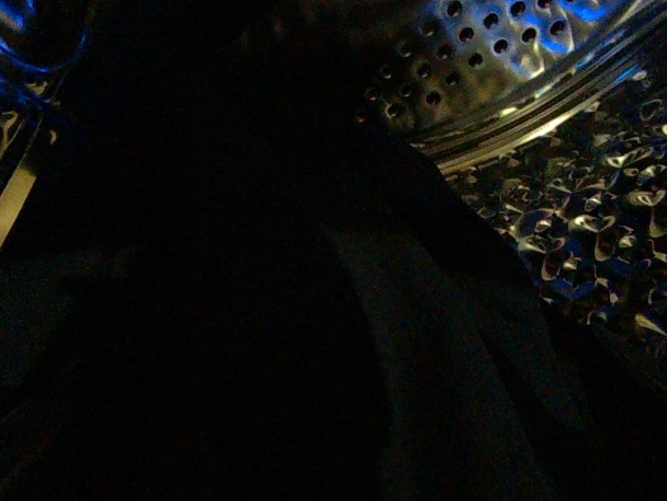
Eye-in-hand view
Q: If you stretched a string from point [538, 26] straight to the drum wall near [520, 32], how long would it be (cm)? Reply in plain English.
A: The straight-line distance between point [538, 26] and the drum wall near [520, 32] is 1.1 cm.
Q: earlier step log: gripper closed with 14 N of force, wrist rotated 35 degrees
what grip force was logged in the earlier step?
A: 14 N
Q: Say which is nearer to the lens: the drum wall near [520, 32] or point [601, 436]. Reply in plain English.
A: Comparing how far the drum wall near [520, 32] and point [601, 436] are from the camera, the nearer is point [601, 436].
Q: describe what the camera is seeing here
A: A dim view inside a shiny perforated metal drum with dark fabric covering much of the frame and blue and yellowish glints on the metal.
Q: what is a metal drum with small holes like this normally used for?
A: washing or drying laundry
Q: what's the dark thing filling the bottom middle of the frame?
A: dark fabric, looks black
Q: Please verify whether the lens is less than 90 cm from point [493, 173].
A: yes
